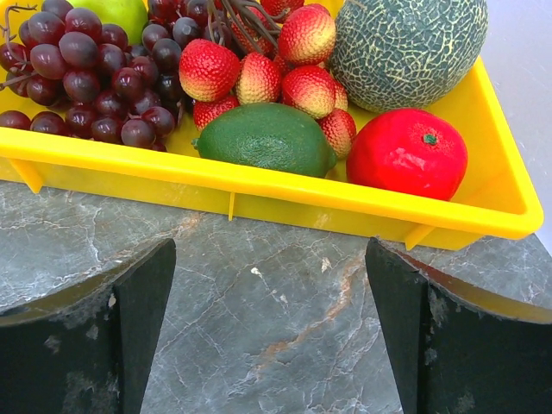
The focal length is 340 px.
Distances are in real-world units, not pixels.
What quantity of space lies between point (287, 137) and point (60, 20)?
0.533ft

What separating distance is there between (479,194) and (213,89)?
0.20 meters

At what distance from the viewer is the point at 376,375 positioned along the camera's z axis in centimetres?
19.7

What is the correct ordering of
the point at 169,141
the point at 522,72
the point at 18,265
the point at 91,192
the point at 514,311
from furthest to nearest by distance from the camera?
the point at 522,72 > the point at 169,141 > the point at 91,192 > the point at 18,265 > the point at 514,311

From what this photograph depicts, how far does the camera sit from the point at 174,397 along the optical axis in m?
0.18

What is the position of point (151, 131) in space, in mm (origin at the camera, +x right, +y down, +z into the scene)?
(-78, -48, 212)

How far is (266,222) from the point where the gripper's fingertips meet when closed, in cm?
9.1

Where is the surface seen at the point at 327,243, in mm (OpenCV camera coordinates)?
(37, 25, 238)

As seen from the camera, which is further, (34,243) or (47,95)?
(47,95)

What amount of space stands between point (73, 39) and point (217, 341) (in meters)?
0.20

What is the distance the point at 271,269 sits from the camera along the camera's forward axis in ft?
0.73

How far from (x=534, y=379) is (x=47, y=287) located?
0.22 metres

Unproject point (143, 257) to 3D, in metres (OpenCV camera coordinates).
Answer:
(-0.047, 0.018, 0.121)

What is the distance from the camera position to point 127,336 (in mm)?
101

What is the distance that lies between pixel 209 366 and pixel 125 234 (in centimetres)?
9.9

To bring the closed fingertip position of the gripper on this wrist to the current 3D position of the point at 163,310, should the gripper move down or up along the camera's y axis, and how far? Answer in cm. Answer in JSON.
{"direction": "down", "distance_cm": 2.3}

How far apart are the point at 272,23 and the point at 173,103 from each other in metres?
0.09

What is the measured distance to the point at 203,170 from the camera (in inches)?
7.02

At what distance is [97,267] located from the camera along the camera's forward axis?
0.672ft

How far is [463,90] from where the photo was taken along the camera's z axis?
0.28m

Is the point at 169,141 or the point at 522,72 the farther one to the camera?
the point at 522,72

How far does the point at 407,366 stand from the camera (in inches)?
4.15

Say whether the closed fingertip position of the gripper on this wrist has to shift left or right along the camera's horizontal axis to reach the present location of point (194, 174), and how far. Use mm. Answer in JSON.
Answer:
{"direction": "left", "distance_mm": 40}

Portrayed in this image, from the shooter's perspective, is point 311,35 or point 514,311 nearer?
point 514,311

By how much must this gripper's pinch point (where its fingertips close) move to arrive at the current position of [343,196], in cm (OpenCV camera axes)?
(4.0, -2.4, 3.3)

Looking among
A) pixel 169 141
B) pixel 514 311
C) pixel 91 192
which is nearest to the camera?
pixel 514 311

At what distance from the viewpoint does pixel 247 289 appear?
0.21 metres
